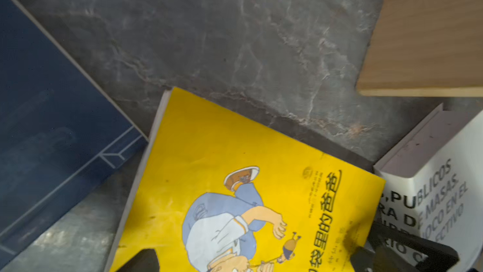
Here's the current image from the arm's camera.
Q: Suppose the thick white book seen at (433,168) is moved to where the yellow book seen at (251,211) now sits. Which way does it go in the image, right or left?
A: left
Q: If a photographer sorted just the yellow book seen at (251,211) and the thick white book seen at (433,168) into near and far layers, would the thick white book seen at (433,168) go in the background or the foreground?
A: the background
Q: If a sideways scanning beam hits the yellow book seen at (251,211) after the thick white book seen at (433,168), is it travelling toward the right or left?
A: left
